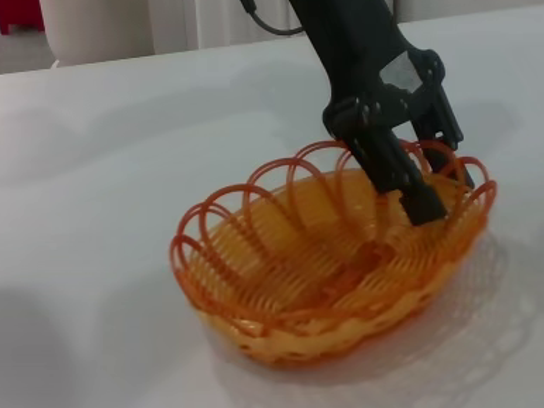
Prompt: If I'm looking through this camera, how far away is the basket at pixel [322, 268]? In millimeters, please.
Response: About 440 millimeters.

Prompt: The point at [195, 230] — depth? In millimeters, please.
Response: About 479 millimeters.

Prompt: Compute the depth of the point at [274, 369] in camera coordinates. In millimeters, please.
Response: About 373 millimeters.

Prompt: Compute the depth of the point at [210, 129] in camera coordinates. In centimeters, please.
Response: About 59.7 centimeters.

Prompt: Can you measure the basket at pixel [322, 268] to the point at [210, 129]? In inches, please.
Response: About 7.5 inches.

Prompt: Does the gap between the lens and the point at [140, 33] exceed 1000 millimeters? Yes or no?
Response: Yes.

